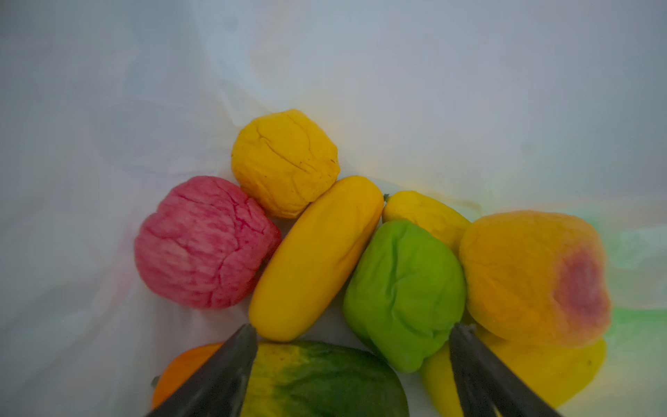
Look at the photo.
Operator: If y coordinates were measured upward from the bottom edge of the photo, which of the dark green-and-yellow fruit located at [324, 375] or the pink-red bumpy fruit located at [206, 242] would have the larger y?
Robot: the pink-red bumpy fruit
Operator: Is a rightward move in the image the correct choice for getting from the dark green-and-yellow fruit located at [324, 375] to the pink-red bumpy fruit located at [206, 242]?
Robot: no
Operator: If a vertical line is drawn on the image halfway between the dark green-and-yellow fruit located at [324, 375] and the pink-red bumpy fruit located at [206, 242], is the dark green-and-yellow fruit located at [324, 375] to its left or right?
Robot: right
